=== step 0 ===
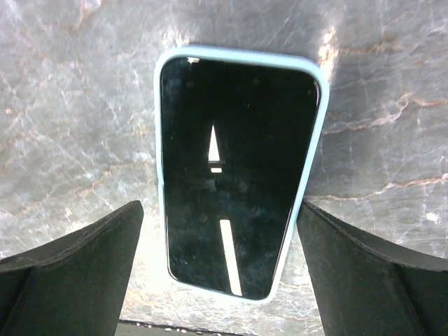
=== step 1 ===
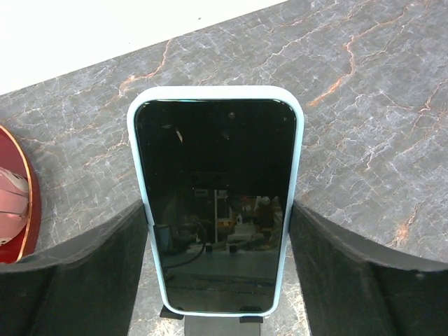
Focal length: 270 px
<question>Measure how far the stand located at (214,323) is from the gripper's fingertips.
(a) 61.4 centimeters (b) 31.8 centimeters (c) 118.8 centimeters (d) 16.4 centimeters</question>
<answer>d</answer>
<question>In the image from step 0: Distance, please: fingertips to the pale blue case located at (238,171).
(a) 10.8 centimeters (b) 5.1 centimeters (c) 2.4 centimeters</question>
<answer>c</answer>
